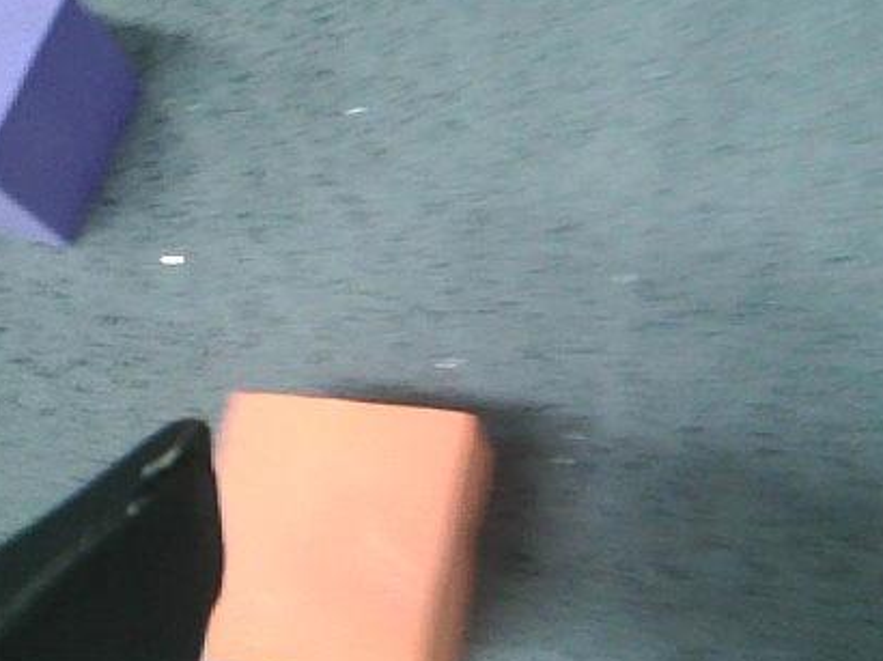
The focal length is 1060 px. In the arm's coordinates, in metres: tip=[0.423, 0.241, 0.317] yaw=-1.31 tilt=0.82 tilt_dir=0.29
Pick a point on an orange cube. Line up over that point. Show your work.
Orange cube: pixel (349, 500)
Spot straight below the gripper: (617, 633)
Offset right in the image ≈ -0.061 m
Offset up in the image ≈ 0.024 m
Image right, in the arm's axes = (cos(yaw), sin(yaw)) = (cos(-1.31), sin(-1.31)) = (0.258, -0.966)
Image up, in the arm's axes = (-sin(yaw), cos(yaw)) = (0.966, 0.258)
Move = offset right * image right + offset up * image up = -0.061 * (0.258, -0.966) + 0.024 * (0.966, 0.258) = (0.007, 0.065) m
Target = tip + move = (0.423, 0.241) + (0.007, 0.065) = (0.430, 0.306) m
Length of the move = sqrt(0.007^2 + 0.065^2) = 0.065 m
Lined up to begin with (within 0.02 m)? 0.065 >= 0.02, so no
